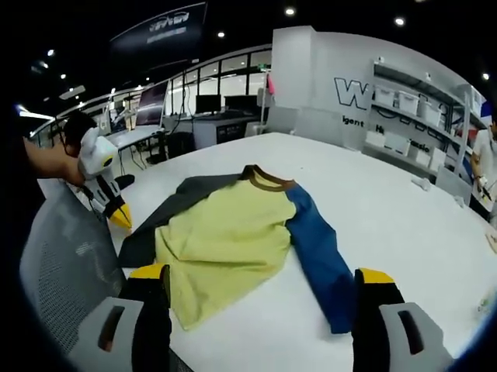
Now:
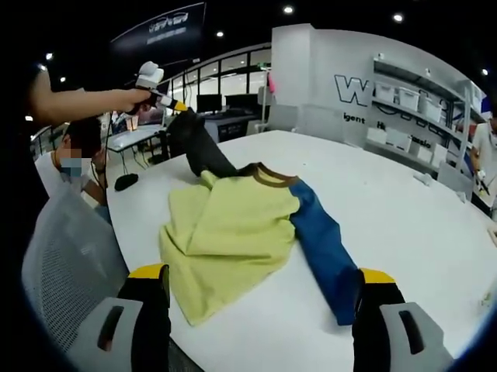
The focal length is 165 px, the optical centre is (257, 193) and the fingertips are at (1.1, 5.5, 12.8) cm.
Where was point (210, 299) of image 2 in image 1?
[204, 305]
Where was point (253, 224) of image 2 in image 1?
[248, 230]
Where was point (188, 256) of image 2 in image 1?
[182, 262]
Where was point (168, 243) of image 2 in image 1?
[163, 247]
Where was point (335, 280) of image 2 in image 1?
[330, 288]
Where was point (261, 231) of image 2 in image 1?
[256, 237]
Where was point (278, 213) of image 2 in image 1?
[274, 219]
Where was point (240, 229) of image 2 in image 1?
[235, 235]
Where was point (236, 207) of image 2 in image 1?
[232, 212]
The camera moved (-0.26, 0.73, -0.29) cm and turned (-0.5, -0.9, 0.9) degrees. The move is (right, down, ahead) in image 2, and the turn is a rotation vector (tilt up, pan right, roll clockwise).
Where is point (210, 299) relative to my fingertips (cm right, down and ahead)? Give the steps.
In image 1: (204, 305)
Lens distortion: too large to triangulate
Depth by eye ≈ 17.0 cm
Right of the camera ≈ -5.9 cm
Down from the camera ≈ 13.4 cm
From the fingertips = (right, down, depth) - fingertips = (-5.9, 13.4, 17.0) - (1.1, 5.5, 12.8) = (-7.0, 7.9, 4.2) cm
Would the fingertips close on that exact spot? no
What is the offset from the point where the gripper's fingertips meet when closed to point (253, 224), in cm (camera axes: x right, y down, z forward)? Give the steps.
In image 1: (248, 230)
Lens distortion: small
Corrected for the turn = (248, 230) rotated by (0.5, 0.9, -0.9) degrees = (251, 229)
Parallax in y = 229 - 224 = 5 px, too small to triangulate
Depth by eye ≈ 28.3 cm
Right of the camera = (x - centre x) × depth / focal length = (253 - 257) × 28.3 / 165 = -0.7 cm
Down from the camera = (y - centre y) × depth / focal length = (224 - 193) × 28.3 / 165 = 5.3 cm
From the fingertips = (right, down, depth) - fingertips = (-0.7, 5.3, 28.3) - (1.1, 5.5, 12.8) = (-1.8, -0.2, 15.5) cm
Would the fingertips close on that exact spot? no
